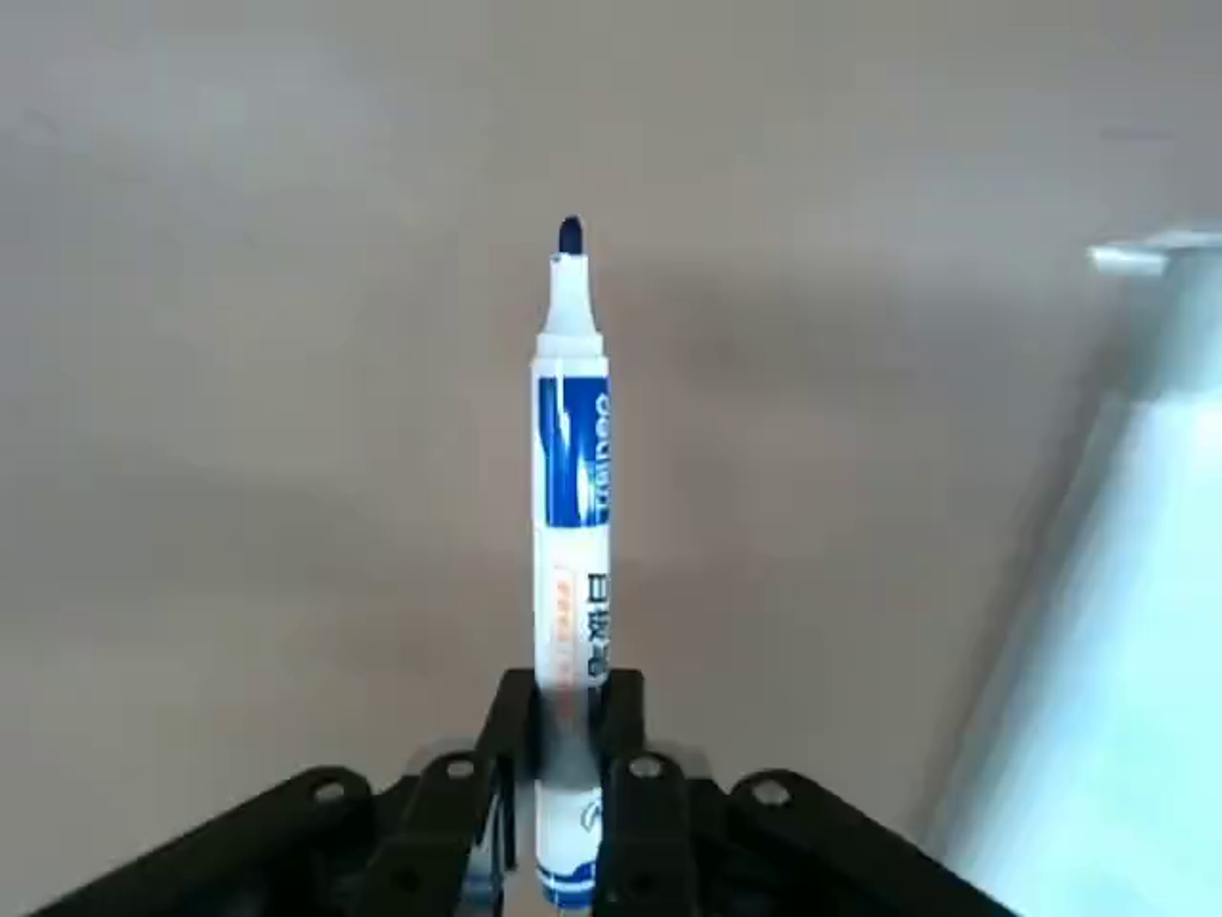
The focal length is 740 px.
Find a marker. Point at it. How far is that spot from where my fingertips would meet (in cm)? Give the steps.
Where the fingertips would meet: at (575, 709), depth ≈ 15.6 cm
Marker: at (569, 400), depth ≈ 13.1 cm
Ahead = object depth - fingertip depth = 13.1 - 15.6 = -2.5 cm
Right of the fingertips ≈ 0.0 cm
Down from the fingertips ≈ -6.3 cm
Distance = √(ahead² + right² + down²) = √((-2.5)² + 0.0² + (-6.3)²) = 6.8 cm
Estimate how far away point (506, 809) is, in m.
0.117
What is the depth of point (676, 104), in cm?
20.5
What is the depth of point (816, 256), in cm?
22.0
